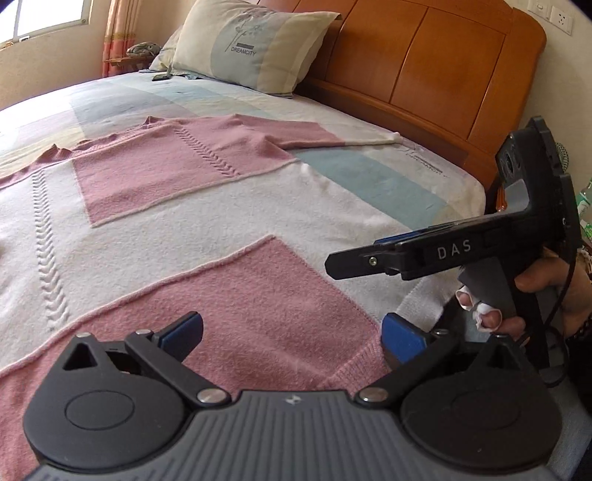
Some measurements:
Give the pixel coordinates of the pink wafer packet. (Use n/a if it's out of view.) n/a
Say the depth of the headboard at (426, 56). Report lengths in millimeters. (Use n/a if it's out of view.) 590 mm
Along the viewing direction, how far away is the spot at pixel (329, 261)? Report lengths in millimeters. 188 mm
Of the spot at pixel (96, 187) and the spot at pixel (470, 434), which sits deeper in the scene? the spot at pixel (96, 187)
